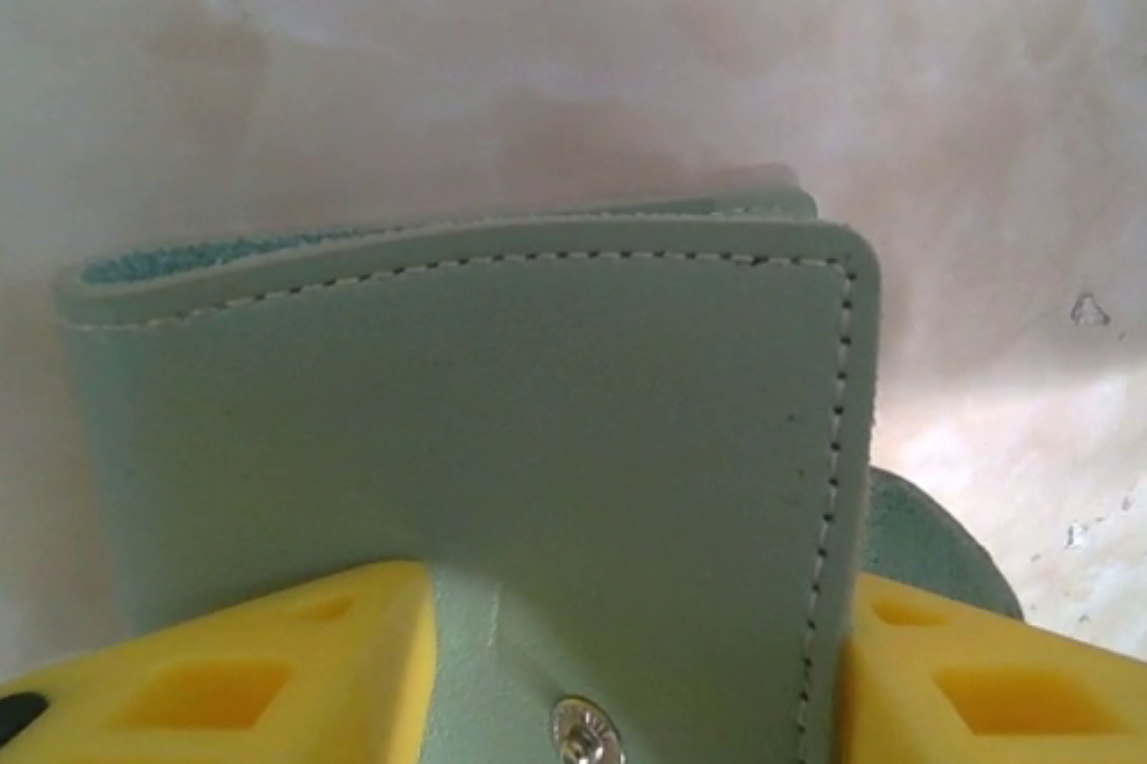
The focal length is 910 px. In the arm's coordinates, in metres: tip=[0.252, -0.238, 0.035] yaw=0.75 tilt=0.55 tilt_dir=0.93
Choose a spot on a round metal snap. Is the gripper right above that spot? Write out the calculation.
Round metal snap: pixel (587, 739)
Where the gripper would land: (613, 606)
Offset right in the picture ≈ -0.009 m
Offset up in the picture ≈ -0.005 m
Picture right, in the arm's axes = (cos(yaw), sin(yaw)) = (cos(0.75), sin(0.75)) = (0.732, 0.682)
Picture up, in the arm's axes = (-sin(yaw), cos(yaw)) = (-0.682, 0.732)
Move = offset right × picture right + offset up × picture up = -0.009 × (0.732, 0.682) + (-0.005) × (-0.682, 0.732) = (-0.003, -0.010) m
Target = tip + move = (0.252, -0.238) + (-0.003, -0.010) = (0.249, -0.248) m
Distance to move = √((-0.003)² + (-0.010)²) = 0.010 m
Lined up (within 0.02 m)? 0.010 < 0.02, so yes
